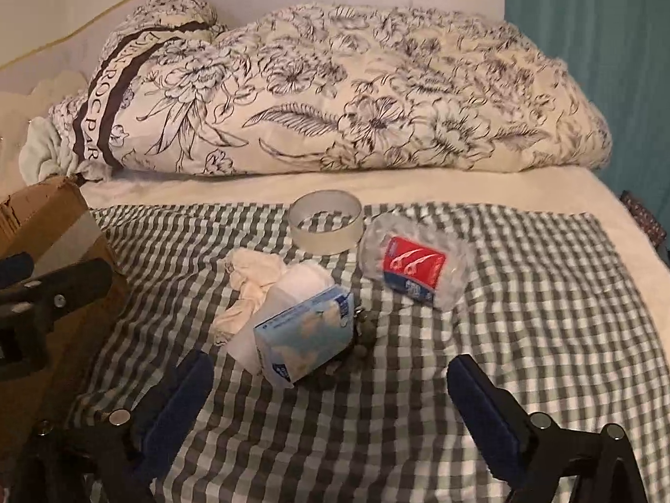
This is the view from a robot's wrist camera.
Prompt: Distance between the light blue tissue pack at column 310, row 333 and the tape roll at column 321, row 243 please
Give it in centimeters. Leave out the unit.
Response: 13.1

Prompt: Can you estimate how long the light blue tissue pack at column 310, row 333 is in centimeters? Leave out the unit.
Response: 7.4

